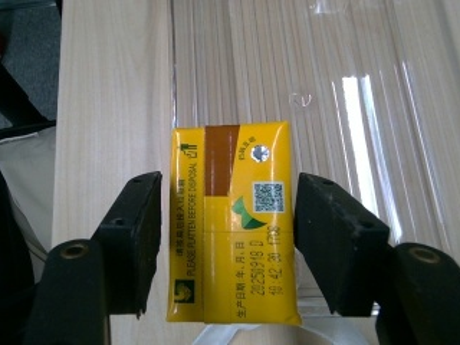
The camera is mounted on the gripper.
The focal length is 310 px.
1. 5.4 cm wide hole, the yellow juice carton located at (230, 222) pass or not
Yes.
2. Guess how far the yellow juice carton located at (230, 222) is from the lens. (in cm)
8.2 cm.
